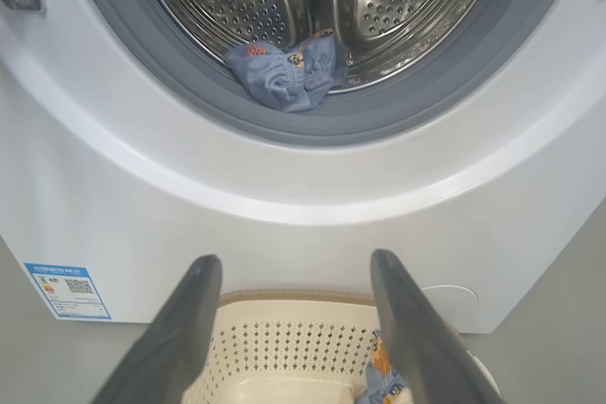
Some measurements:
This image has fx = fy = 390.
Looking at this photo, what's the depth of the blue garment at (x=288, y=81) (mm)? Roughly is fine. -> ~326 mm.
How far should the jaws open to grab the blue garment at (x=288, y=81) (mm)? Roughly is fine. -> ~54 mm.
